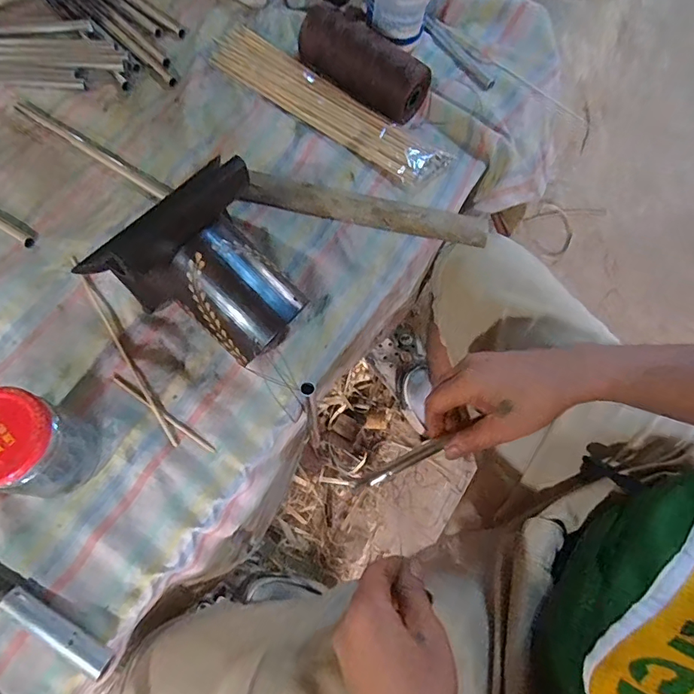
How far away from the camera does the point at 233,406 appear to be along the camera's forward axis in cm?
40.2

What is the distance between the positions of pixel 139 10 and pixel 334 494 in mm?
800

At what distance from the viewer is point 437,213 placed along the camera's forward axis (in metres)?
0.49

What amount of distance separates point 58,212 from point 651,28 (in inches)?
45.69

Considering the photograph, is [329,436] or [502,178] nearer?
[502,178]

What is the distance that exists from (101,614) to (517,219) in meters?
0.64

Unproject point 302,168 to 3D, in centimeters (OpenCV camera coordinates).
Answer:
(-4.8, -19.4, 49.8)

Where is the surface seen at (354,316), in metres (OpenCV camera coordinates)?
(0.007, -0.029, 0.440)

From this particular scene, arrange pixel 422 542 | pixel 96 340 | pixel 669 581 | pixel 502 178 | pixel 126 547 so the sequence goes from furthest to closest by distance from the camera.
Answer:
1. pixel 422 542
2. pixel 502 178
3. pixel 96 340
4. pixel 126 547
5. pixel 669 581

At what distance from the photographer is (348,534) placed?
86.4 cm

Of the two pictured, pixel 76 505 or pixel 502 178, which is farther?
pixel 502 178

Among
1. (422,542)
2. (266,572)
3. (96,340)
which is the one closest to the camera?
(96,340)

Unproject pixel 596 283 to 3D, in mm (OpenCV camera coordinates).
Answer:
(537, -137, 982)

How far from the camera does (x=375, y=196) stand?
495mm

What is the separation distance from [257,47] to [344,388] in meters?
0.60

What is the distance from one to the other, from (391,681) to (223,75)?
0.60 meters

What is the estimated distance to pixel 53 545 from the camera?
13.81 inches

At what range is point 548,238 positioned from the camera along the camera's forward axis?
0.98m

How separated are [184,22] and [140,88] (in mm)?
112

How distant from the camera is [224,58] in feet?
1.76

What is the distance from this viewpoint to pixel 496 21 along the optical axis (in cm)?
56.3

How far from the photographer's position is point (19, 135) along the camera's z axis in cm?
48.5

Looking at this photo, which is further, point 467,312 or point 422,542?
point 422,542
